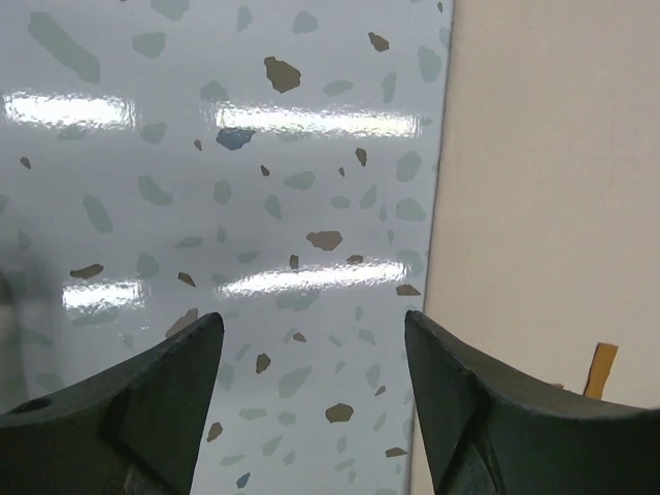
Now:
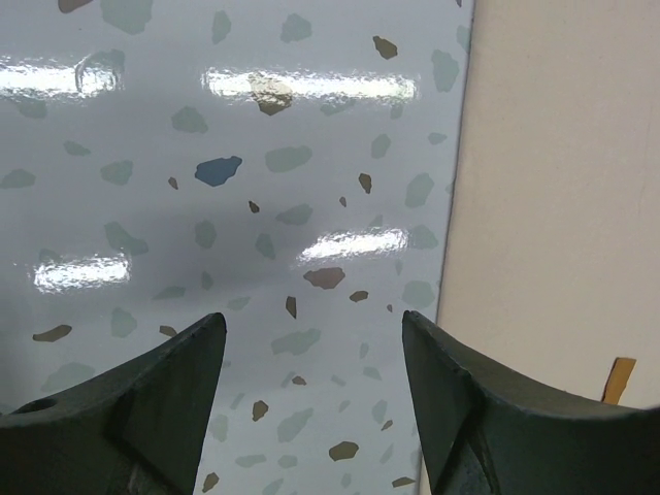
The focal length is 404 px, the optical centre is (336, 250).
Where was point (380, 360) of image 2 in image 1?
[373, 324]
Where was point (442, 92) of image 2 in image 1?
[428, 82]
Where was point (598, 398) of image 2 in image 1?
[583, 383]
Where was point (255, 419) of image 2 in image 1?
[258, 371]
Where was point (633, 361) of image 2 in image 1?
[615, 348]
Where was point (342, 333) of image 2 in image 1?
[340, 294]
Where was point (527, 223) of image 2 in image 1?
[507, 203]
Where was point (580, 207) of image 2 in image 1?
[555, 192]
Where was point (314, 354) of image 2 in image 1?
[313, 312]
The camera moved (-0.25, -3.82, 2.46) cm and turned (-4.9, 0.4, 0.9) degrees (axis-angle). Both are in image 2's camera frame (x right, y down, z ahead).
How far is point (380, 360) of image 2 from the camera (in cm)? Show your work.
In image 1: (373, 324)
Lens distortion: small
Corrected for the turn = (373, 324) rotated by (4.9, -0.4, -0.9) degrees = (371, 288)
Shift in y = 288 − 360 = -72 px
Pixels from centre = 288 − 250 = 38 px
Depth = (focal length × move down − pixels from centre × move ahead) / shift = (404 × (-3.82) − 38 × 2.46) / (-72) = (-1543.28 − 93.48) / (-72) = -1636.76 / (-72) = 22.7 cm
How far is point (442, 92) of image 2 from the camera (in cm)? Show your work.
In image 1: (428, 82)
Lens distortion: small
Corrected for the turn = (428, 82) rotated by (4.9, -0.4, -0.9) degrees = (426, 39)
Shift in y = 39 − 92 = -53 px
Pixels from centre = 39 − 250 = -211 px
Depth = (focal length × move down − pixels from centre × move ahead) / shift = (404 × (-3.82) − (-211) × 2.46) / (-53) = (-1543.28 − (-519.06)) / (-53) = -1024.22 / (-53) = 19.3 cm
